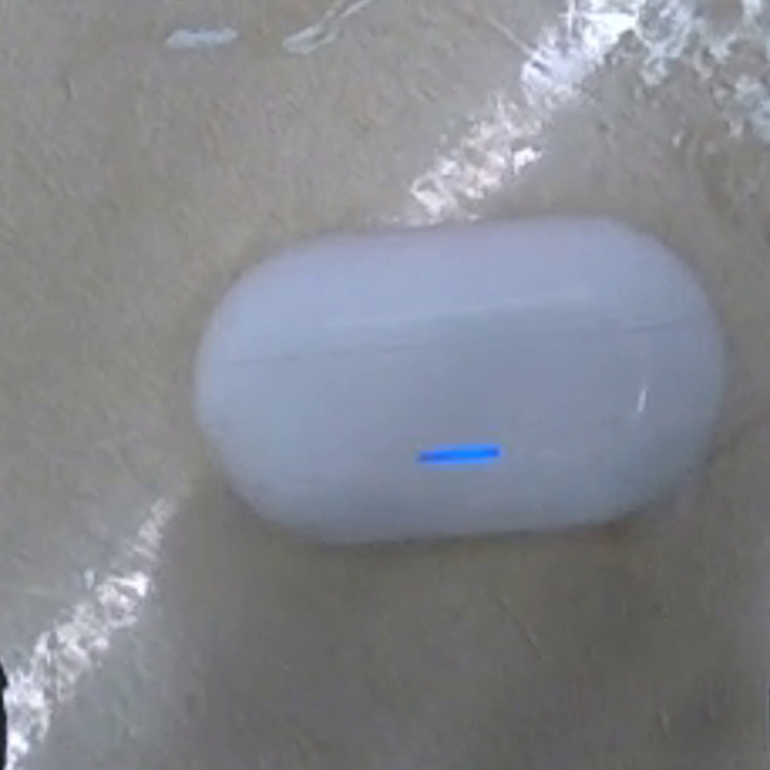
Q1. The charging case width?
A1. It's about 1.5 in across.

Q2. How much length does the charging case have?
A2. It measures roughly 2.6 in.

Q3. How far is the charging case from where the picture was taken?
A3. The charging case sits about 6.2 in away.

